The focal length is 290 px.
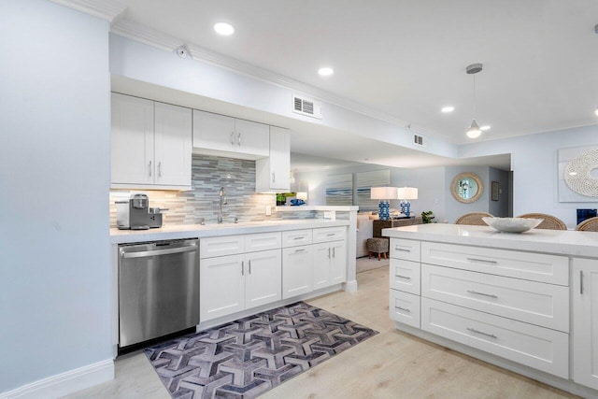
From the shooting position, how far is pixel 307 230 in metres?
3.40

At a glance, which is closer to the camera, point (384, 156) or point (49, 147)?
point (49, 147)

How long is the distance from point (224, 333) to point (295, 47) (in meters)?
2.56

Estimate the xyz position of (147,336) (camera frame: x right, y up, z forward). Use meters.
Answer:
(-1.19, -1.07, 2.27)

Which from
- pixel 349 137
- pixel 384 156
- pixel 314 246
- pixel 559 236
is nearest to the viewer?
pixel 559 236

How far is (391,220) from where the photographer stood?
6215 millimetres

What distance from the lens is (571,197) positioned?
4.68m

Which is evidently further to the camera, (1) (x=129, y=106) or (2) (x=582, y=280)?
(1) (x=129, y=106)

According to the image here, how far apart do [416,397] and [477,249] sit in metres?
1.06

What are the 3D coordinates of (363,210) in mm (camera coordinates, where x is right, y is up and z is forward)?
(2125, -367, 9508)

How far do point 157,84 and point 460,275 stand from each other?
2.73 metres

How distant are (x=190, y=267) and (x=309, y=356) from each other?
121 centimetres

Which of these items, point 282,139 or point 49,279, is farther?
point 282,139

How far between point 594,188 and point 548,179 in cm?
58

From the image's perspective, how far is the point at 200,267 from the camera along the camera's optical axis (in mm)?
2553

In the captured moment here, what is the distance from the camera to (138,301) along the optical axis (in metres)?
2.23

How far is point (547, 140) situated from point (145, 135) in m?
6.12

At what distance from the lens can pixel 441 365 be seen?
2066 millimetres

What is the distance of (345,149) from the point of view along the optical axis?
5000 millimetres

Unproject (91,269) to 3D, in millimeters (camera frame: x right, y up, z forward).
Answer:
(-1314, -443, 1836)

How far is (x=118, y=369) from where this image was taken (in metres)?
2.02

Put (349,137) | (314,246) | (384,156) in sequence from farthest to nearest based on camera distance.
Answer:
(384,156) > (349,137) > (314,246)

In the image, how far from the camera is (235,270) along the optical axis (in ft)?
9.11
